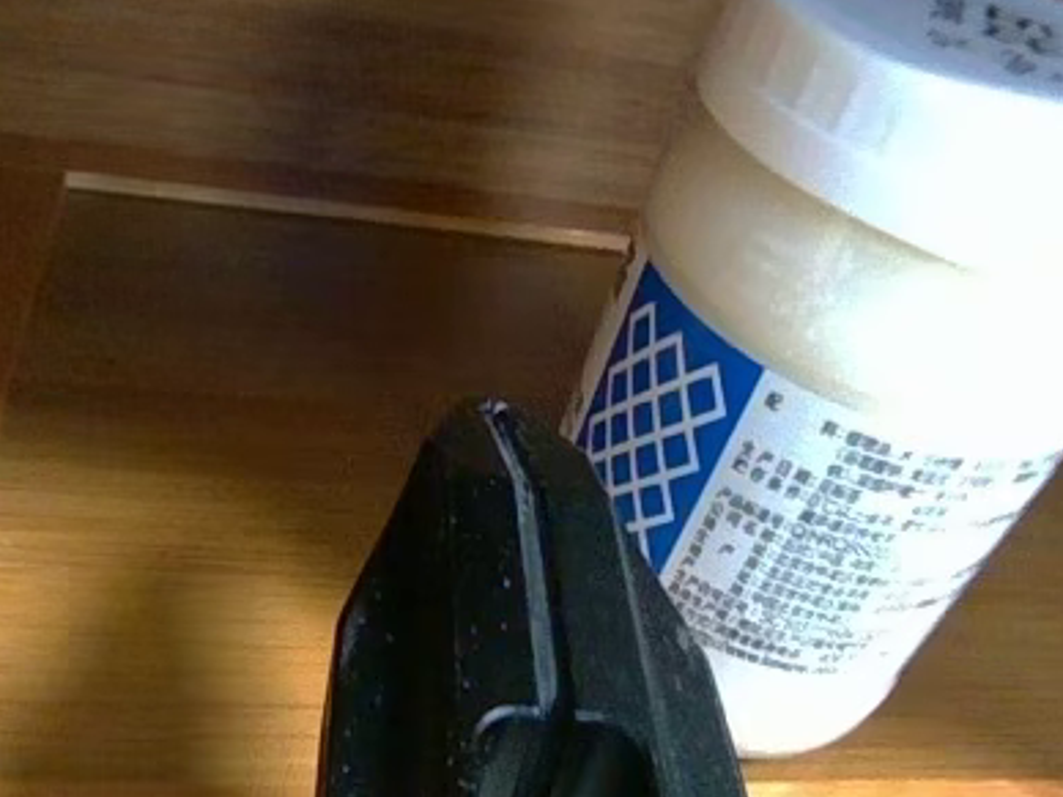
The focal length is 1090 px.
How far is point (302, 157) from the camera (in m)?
0.28
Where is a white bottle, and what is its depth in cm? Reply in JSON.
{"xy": [921, 223], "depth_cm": 10.7}
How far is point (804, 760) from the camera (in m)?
0.15
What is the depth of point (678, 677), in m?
0.07
